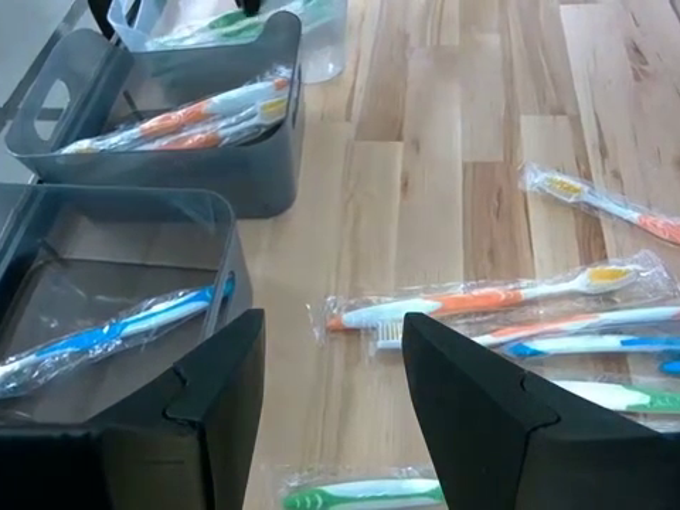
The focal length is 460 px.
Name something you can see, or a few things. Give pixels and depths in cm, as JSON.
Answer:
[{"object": "blue toothbrush", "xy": [99, 337], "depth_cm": 27.8}]

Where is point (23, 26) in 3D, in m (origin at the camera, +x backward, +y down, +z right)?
(-2.196, -1.170, -1.614)

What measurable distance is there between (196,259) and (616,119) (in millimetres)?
332

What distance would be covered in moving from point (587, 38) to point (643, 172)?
15.3cm

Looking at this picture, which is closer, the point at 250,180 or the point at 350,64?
the point at 250,180

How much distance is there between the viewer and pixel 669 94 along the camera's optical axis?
0.374 meters

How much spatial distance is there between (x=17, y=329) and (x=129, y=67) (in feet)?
0.772

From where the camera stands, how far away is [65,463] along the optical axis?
33 mm

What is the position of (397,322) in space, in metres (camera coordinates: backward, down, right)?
(-0.286, 0.041, 0.035)

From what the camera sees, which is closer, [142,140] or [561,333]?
[561,333]

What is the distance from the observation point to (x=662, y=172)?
335mm

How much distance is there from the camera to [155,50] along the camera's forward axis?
1.230 ft

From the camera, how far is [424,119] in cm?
38.0

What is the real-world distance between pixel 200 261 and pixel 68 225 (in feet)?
0.392

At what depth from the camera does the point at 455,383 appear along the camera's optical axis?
3.16 inches

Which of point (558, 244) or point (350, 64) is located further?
point (350, 64)

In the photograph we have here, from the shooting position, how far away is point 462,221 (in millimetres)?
326

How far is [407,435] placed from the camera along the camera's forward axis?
25.5 centimetres
